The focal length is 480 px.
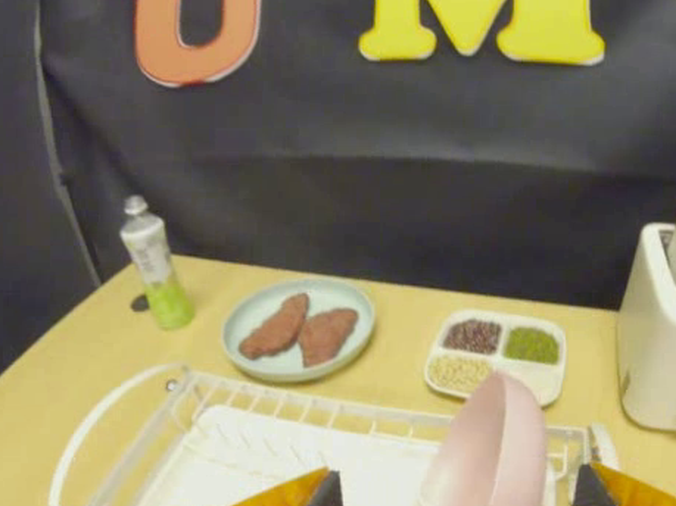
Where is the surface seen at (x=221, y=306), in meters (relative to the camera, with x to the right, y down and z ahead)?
(-0.178, 0.088, 0.697)

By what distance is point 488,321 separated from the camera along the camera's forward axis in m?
0.588

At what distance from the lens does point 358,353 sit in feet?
1.924

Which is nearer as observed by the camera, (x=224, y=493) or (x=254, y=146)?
(x=224, y=493)

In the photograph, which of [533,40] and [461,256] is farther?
[461,256]

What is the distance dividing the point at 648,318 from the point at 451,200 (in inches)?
15.24

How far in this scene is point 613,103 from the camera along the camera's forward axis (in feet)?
1.780

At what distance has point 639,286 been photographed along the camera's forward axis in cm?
43.3

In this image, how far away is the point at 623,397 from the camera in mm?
412

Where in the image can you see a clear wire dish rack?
(201, 458)

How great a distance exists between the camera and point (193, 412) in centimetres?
47.8

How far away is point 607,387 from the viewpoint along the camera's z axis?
0.448m

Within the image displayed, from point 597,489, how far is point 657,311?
0.317 meters

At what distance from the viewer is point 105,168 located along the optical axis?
0.937 meters

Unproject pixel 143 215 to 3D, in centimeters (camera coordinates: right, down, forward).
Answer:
(-26.9, -6.2, 60.6)

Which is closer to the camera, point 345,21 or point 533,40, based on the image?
point 533,40

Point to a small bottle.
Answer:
[155,264]

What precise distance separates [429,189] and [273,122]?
284 mm

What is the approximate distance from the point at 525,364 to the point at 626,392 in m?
0.128
